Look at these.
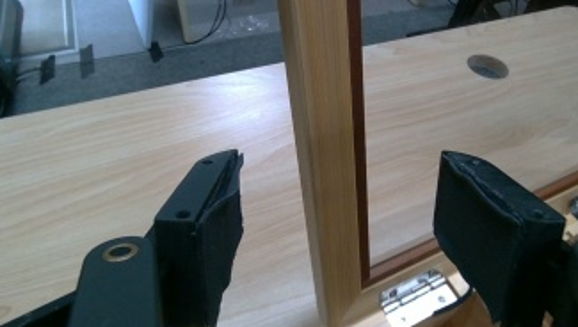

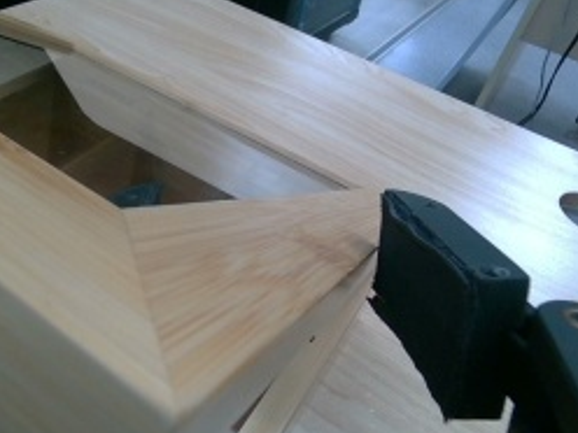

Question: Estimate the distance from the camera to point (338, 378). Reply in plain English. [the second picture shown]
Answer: From the lens, point (338, 378) is about 27 centimetres away.

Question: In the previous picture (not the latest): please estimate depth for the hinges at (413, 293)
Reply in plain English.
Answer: Along the camera's viewing axis, the hinges at (413, 293) are 19 centimetres out.

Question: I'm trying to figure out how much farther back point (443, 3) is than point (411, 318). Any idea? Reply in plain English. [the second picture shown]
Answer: Subtracting the depth of point (411, 318) from that of point (443, 3) gives 249 centimetres.

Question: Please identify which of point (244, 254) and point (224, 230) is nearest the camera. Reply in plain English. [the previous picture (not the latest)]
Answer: Point (244, 254) and point (224, 230) differ in depth, and the closer of them is point (224, 230).

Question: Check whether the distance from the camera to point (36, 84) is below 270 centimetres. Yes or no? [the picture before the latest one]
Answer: Yes.

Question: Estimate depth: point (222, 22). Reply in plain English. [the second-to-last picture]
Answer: The picture puts point (222, 22) at a depth of 175 centimetres.

